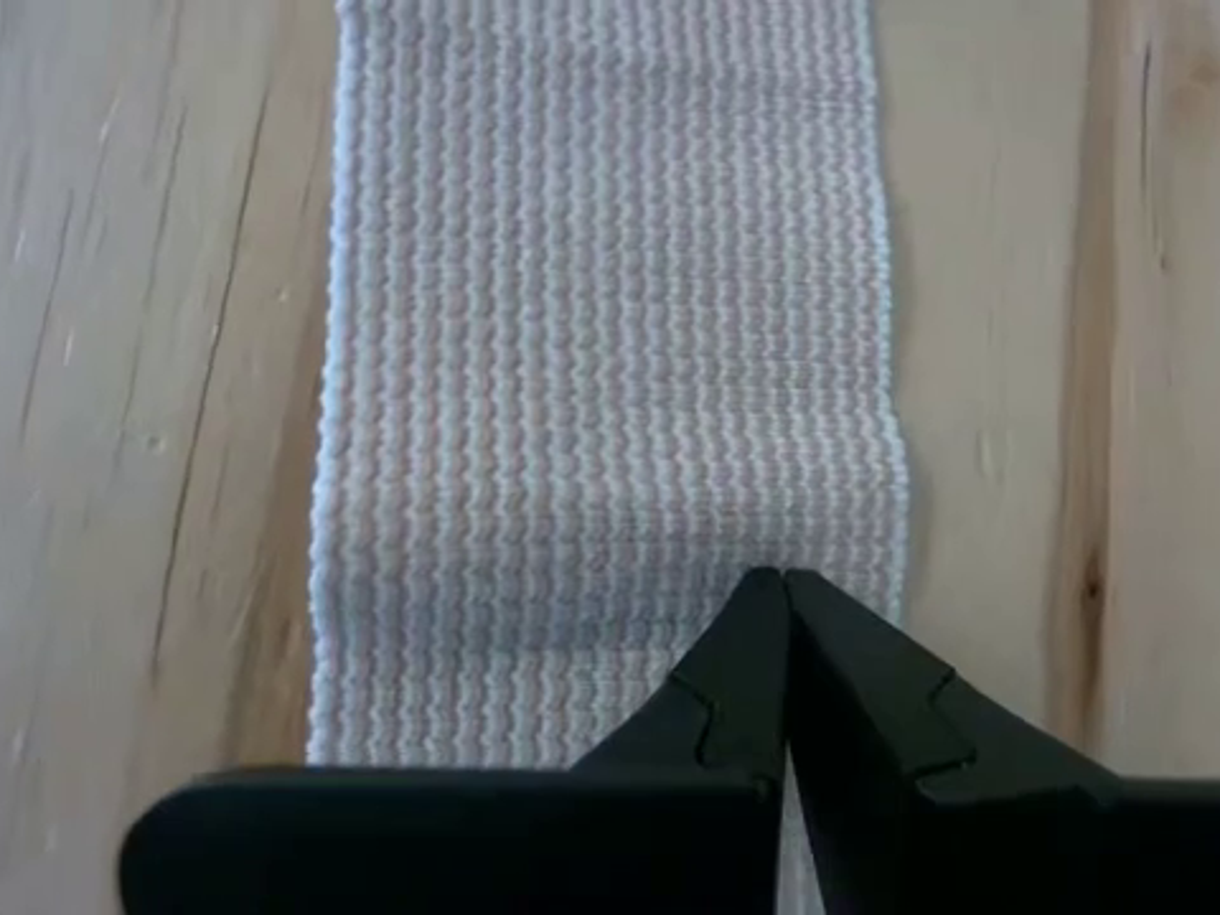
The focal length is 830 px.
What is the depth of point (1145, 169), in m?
0.13
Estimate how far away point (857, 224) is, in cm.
11.8
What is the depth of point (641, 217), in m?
0.11
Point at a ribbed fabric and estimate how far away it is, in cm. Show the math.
Position in the image: (608, 435)
Edge pixels: (326, 382), (888, 382)
Size in the image = 888 − 326 = 562 px
True size ≈ 7.4 cm
Distance from the camera = focal length × true size / size in the image = 830 × 7.4 / 562 = 10.9 cm
